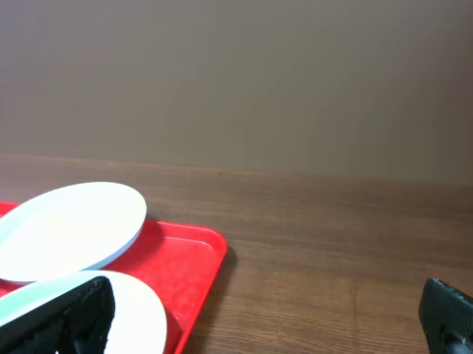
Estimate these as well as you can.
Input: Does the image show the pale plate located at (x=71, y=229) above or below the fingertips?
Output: above
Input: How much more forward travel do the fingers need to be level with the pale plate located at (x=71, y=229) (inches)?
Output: 11.0 in
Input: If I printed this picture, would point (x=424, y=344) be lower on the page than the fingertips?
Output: yes
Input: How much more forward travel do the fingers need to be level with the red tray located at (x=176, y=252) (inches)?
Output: 9.8 in
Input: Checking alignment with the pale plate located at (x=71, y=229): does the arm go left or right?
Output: left
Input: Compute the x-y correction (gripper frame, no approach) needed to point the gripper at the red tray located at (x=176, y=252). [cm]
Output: left 11.4 cm / down 18.0 cm
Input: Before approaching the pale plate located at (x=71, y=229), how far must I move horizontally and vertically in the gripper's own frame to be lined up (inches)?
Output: left 10.3 in / down 6.6 in
